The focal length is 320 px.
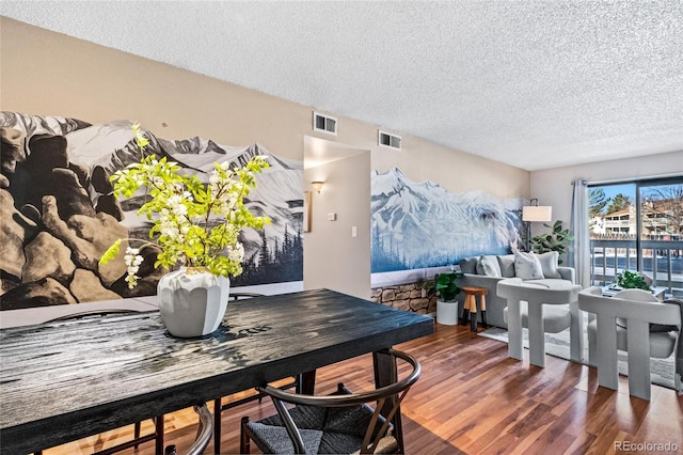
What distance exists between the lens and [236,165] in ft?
9.39

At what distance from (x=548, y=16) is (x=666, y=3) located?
23.4 inches

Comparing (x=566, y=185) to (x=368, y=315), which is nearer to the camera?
(x=368, y=315)

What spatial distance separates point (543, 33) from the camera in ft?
6.83

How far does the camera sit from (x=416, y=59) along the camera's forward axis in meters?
2.40

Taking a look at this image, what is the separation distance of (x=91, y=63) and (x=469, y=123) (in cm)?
361

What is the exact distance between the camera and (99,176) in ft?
7.47

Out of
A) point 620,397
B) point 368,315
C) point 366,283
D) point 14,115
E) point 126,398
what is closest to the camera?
point 126,398

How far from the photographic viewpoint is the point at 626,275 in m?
3.28

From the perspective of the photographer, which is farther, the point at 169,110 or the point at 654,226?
the point at 654,226

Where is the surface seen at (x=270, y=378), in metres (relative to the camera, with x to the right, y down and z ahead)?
(-0.24, 0.51, 1.09)

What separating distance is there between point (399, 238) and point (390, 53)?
7.77 ft

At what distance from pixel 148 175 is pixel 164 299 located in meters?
0.50

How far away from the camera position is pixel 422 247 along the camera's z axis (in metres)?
4.44

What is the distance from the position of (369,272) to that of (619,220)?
4.85m

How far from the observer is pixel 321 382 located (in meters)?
2.67

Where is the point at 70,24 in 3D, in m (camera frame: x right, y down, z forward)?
(-1.73, -1.30, 2.05)

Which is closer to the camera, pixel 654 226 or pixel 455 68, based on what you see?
pixel 455 68

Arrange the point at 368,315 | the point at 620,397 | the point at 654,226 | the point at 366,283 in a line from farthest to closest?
the point at 654,226
the point at 366,283
the point at 620,397
the point at 368,315

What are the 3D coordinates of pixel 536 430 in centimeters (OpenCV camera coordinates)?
(123, 128, 202)

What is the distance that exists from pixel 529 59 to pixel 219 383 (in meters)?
2.85

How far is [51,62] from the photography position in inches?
83.3

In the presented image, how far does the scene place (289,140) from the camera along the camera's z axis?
3.23 meters
